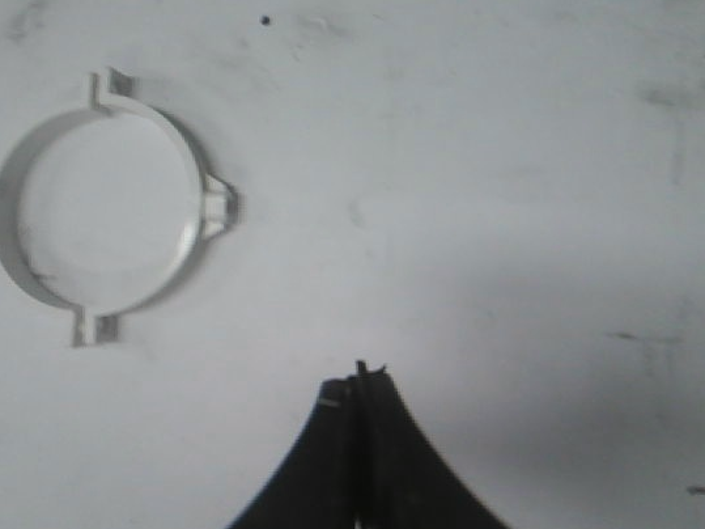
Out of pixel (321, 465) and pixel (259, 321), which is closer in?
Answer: Pixel (321, 465).
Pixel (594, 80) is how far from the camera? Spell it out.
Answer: Thirty-three centimetres.
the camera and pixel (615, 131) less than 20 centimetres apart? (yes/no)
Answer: No.
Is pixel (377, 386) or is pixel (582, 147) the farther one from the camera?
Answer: Pixel (582, 147).
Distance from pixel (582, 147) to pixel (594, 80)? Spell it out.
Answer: Three centimetres.
